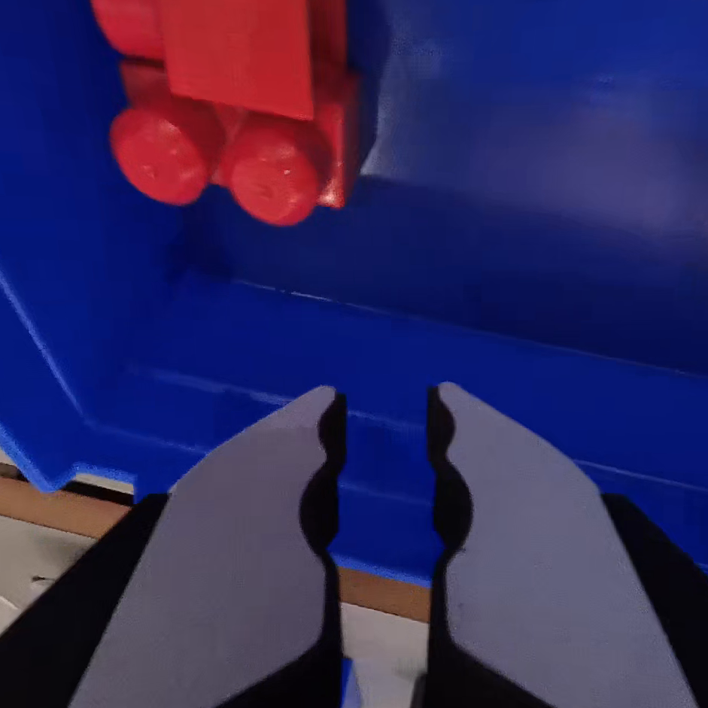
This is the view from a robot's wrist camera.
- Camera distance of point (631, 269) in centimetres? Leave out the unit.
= 19.8
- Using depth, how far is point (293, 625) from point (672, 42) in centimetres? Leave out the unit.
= 16.1
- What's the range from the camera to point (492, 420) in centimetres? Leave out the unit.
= 11.0
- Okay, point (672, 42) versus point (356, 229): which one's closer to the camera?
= point (672, 42)
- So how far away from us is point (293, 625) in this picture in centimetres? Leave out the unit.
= 6.9
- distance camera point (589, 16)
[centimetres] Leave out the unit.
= 15.7
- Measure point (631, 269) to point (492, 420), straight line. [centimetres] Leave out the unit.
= 11.7
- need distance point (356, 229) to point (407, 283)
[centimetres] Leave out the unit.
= 2.7
